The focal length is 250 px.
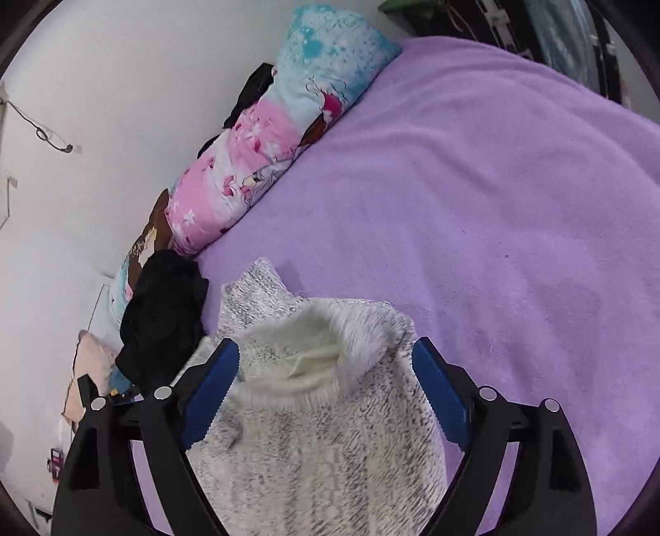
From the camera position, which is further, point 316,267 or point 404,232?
point 316,267

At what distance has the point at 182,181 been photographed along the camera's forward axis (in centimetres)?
80.2

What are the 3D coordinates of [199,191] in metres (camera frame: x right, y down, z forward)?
(-0.401, -0.265, 0.708)

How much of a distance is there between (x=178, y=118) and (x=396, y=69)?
33.84 inches

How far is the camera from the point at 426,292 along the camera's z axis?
240mm

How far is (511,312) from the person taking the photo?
16.9 centimetres

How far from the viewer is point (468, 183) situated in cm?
23.9

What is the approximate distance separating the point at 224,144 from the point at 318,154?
38.5 centimetres

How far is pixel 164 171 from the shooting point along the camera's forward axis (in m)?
0.929

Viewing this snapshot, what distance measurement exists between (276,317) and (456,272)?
22.0cm

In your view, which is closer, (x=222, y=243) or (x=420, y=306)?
(x=420, y=306)

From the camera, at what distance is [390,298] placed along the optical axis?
26.6 cm

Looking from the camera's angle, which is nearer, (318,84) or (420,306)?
(420,306)

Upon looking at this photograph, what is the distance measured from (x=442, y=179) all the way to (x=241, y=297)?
303 mm

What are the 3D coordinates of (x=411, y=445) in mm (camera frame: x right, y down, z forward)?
(69, 136, 161)

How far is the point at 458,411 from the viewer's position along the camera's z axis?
65 millimetres

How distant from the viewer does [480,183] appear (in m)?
0.227

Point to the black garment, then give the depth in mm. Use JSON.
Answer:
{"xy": [165, 317], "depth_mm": 504}
